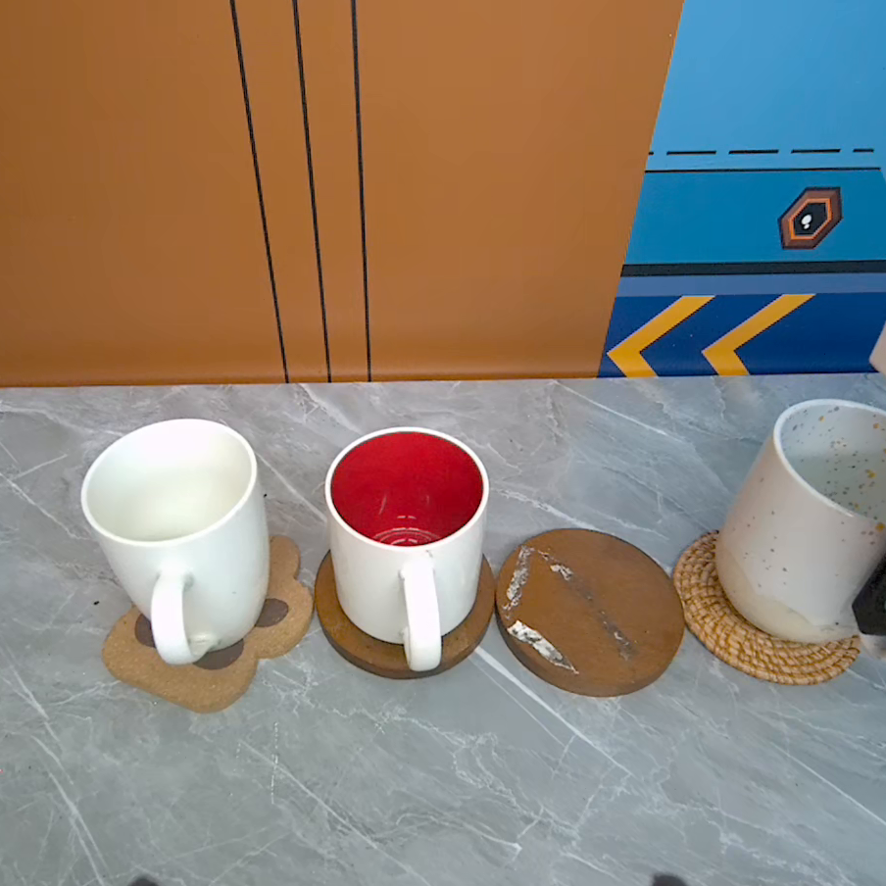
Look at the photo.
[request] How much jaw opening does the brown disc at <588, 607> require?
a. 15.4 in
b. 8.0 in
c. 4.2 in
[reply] c.
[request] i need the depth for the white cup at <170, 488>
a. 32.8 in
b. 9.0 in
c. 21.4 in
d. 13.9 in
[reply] d.
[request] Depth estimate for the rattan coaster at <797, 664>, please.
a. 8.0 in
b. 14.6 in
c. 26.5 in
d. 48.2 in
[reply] b.
